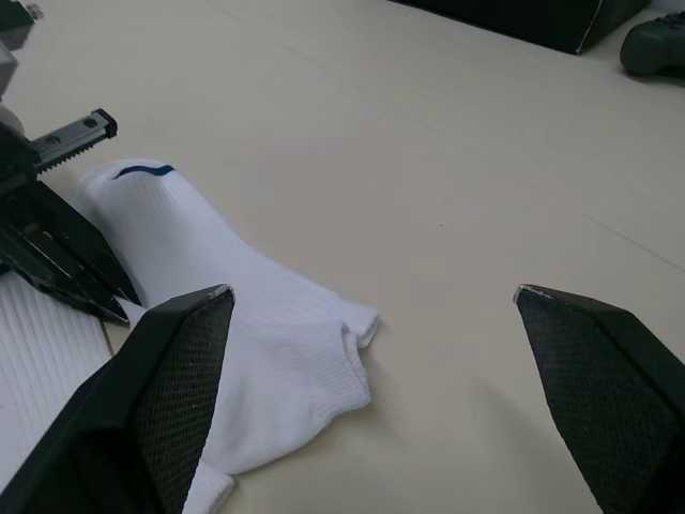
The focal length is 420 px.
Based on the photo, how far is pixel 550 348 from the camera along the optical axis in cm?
8.7

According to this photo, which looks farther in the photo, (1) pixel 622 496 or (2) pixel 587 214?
(2) pixel 587 214

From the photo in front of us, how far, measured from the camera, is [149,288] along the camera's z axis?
197 mm

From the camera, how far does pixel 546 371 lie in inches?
3.49

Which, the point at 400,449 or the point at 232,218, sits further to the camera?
the point at 232,218

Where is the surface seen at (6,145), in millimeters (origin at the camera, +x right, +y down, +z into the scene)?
(-139, -46, 171)

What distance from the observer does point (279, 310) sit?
188 mm

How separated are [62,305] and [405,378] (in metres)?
0.16

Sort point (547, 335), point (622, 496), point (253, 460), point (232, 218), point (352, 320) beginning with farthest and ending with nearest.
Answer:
point (232, 218) → point (352, 320) → point (253, 460) → point (547, 335) → point (622, 496)

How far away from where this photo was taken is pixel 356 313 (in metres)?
0.19

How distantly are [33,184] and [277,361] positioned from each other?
142 millimetres

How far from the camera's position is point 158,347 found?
6.6cm

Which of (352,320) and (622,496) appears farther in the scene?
(352,320)

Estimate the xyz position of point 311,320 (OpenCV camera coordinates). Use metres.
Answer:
(-0.013, 0.029, 0.185)

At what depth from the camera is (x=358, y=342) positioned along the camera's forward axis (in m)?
0.18

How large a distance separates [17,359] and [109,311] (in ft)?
0.13

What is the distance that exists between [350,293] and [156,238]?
107 mm

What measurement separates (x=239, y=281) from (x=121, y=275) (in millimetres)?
55

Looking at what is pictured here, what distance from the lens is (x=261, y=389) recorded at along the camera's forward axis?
16.1 centimetres

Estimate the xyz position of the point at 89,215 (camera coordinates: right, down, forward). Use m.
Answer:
(-0.139, -0.022, 0.228)

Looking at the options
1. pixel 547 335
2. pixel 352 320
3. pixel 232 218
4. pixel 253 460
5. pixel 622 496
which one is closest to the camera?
pixel 622 496

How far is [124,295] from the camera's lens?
0.621ft

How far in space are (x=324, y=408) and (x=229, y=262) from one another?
0.09 meters
